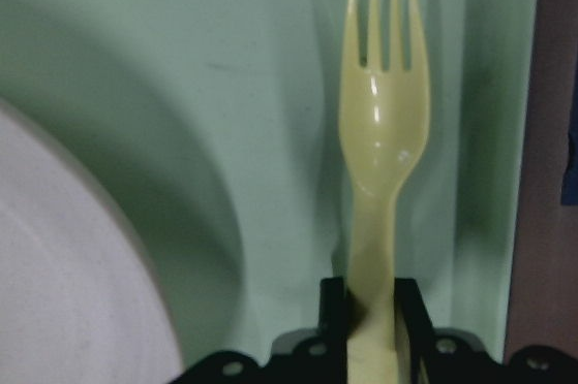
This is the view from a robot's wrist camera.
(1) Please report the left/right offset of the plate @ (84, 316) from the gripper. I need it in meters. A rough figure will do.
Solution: 0.09 meters to the left
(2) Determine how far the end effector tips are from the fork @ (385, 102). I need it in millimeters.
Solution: 73 millimeters
